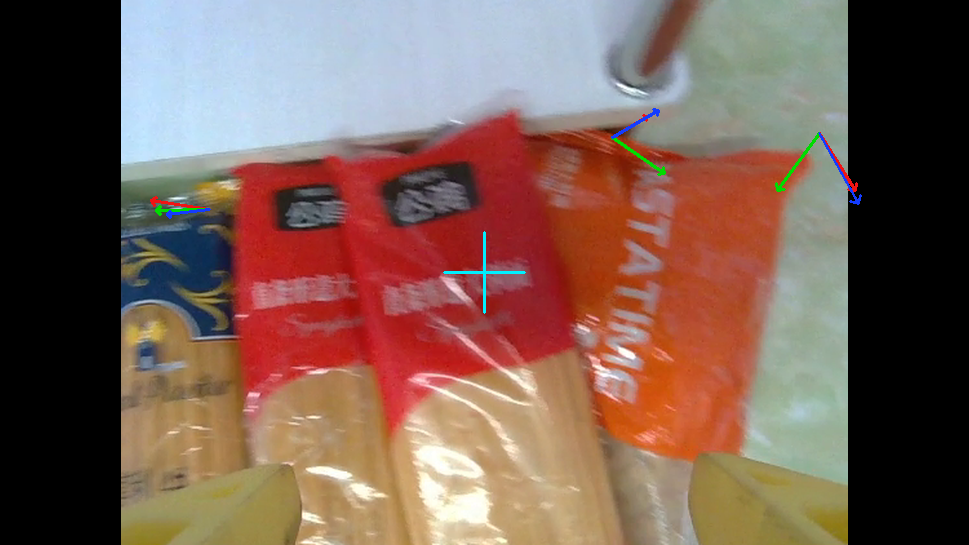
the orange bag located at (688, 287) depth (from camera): 21.3 cm
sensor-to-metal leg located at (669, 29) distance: 19.2 cm
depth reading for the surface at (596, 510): 20.2 cm
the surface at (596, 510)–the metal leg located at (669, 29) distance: 19.2 cm
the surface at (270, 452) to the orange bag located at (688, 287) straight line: 19.0 cm
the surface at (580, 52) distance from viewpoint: 23.0 cm
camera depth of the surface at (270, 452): 20.8 cm
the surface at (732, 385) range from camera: 21.3 cm
